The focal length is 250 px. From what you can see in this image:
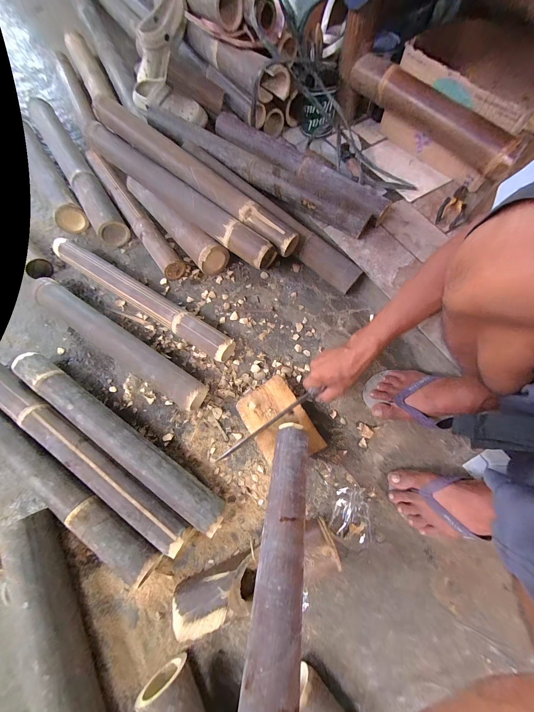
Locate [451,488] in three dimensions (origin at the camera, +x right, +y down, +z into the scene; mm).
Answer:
(316, 226, 422)

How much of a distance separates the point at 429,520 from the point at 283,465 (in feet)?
0.958

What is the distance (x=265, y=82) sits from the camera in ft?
2.043

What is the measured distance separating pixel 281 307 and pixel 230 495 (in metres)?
0.428

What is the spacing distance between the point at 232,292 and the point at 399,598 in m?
0.702

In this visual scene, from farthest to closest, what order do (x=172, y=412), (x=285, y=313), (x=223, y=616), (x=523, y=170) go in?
(x=285, y=313)
(x=172, y=412)
(x=223, y=616)
(x=523, y=170)

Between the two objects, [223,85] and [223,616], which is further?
[223,85]

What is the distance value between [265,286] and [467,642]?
0.775m

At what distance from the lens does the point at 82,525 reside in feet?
1.386

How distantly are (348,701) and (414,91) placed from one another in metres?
1.180

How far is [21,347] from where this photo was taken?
0.589 metres

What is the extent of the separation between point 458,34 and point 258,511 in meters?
1.251

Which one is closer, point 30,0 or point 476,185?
point 476,185

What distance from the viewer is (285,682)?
22.9 centimetres

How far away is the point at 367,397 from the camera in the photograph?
52.1 centimetres

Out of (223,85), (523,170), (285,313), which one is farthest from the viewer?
(223,85)

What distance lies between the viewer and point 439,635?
426 millimetres

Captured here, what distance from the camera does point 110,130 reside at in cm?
62.2

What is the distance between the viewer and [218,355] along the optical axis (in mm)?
524

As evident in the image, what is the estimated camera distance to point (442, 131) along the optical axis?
55.0cm

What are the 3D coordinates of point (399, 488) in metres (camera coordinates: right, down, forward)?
(0.247, 0.247, 0.459)

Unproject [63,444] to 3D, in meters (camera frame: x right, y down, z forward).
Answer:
(-0.381, 0.166, 0.463)

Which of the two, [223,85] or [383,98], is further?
[223,85]
